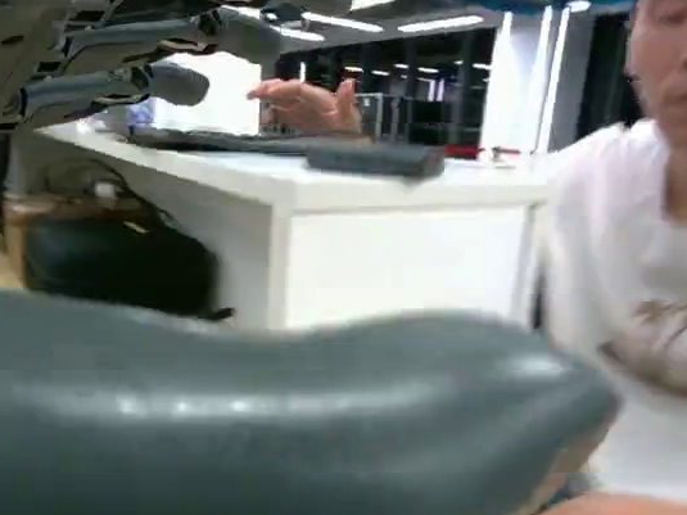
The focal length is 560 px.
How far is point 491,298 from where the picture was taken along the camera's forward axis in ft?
1.147

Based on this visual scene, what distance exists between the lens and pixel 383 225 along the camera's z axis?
0.939 feet

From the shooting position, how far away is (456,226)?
316mm

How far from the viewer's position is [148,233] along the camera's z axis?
0.699 meters

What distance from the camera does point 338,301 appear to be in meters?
0.282

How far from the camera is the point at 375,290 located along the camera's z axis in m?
0.294

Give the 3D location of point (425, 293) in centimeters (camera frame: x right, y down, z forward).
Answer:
(4.4, 2.0, 31.5)

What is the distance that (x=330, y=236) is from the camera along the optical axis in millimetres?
270

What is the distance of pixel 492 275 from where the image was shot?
344 millimetres

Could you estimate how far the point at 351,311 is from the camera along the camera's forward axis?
0.288m
